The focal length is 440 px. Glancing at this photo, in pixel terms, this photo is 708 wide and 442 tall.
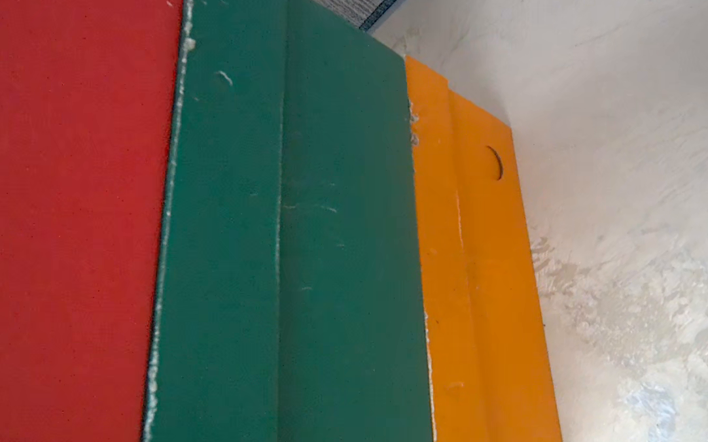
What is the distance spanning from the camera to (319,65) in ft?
0.762

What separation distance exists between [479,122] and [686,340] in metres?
0.191

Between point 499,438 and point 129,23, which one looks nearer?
point 129,23

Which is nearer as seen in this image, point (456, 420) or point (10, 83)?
point (10, 83)

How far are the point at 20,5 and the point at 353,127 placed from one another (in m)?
0.124

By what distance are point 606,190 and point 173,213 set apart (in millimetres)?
248

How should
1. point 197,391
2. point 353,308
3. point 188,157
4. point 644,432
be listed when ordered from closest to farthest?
1. point 197,391
2. point 188,157
3. point 353,308
4. point 644,432

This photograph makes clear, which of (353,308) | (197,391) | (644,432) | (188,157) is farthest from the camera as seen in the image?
(644,432)

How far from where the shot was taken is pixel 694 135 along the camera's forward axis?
228 millimetres

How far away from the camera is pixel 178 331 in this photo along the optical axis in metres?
0.156

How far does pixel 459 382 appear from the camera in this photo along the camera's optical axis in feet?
0.727

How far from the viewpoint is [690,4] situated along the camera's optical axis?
9.61 inches

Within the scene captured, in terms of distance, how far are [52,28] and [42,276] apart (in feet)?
0.254

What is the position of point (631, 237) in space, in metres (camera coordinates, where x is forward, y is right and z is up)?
(0.248, 0.173, -0.009)

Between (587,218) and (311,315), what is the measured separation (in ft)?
0.653

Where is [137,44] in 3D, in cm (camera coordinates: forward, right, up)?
(18.5, -7.6, 5.9)

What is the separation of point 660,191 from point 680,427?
0.128 meters

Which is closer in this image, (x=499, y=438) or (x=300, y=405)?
(x=300, y=405)

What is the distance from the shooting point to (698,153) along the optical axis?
224 millimetres

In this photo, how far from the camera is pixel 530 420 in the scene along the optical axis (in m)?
0.249

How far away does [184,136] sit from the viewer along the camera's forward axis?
179 millimetres

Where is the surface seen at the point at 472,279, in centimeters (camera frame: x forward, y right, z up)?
(25.8, 7.3, -3.4)

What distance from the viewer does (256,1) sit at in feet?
0.712
